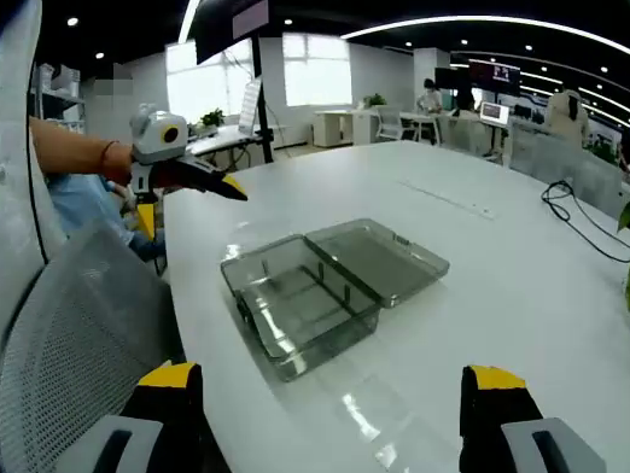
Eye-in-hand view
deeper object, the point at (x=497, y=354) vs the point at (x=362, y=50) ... the point at (x=362, y=50)
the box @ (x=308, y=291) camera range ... 304 mm
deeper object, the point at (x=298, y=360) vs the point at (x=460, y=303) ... the point at (x=460, y=303)
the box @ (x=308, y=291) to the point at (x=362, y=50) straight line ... 6542 mm
